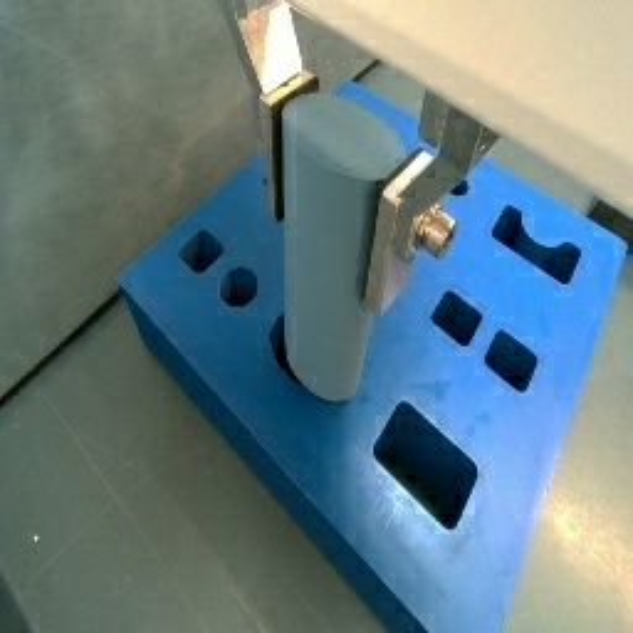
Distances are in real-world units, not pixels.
The segment joining the spot at pixel <16, 414> and the spot at pixel <349, 310> has a length of 0.222m.
The spot at pixel <453, 483> and the spot at pixel <456, 550> differ in depth, and the closer of them is the spot at pixel <456, 550>.
For the spot at pixel <221, 48> versus the spot at pixel <540, 466>, closer to the camera is the spot at pixel <540, 466>.
